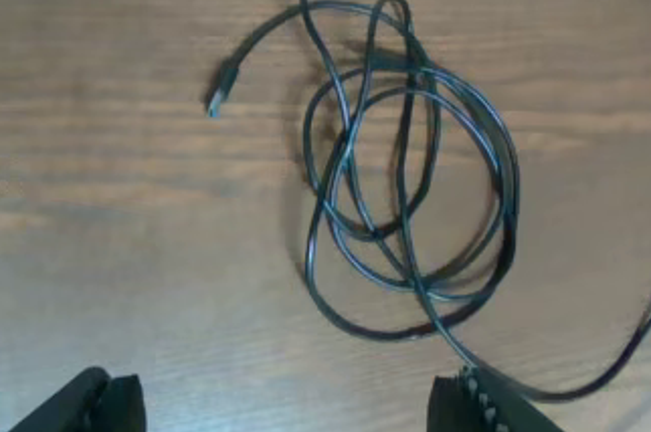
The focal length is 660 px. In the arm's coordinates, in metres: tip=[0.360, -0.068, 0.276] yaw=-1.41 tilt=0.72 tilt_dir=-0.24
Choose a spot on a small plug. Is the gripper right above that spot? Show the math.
Small plug: pixel (229, 71)
Going straight down, the gripper lands at: (116, 332)
Offset right in the picture ~ 0.057 m
Offset up in the picture ~ 0.155 m
Picture right, in the arm's axes = (cos(yaw), sin(yaw)) = (cos(-1.41), sin(-1.41)) = (0.160, -0.987)
Picture up, in the arm's axes = (-sin(yaw), cos(yaw)) = (0.987, 0.160)
Move = offset right * picture right + offset up * picture up = 0.057 * (0.160, -0.987) + 0.155 * (0.987, 0.160) = (0.162, -0.031) m
Goal = tip + move = (0.360, -0.068) + (0.162, -0.031) = (0.522, -0.099) m
Length of the move = sqrt(0.162**2 + (-0.031)**2) = 0.165 m
Lined up (within 0.02 m)? 0.165 >= 0.02, so no
